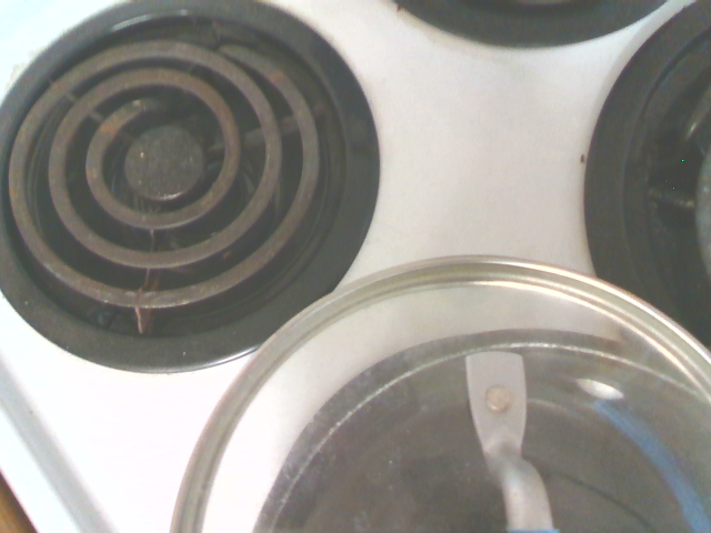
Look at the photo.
- the spot at pixel (236,258) depth value: 11.2 in
- straight-line distance the coiled burner at (167,168) to the spot at pixel (354,119): 3.4 in
- the spot at pixel (132,208) → the spot at pixel (204,146) length: 1.6 in
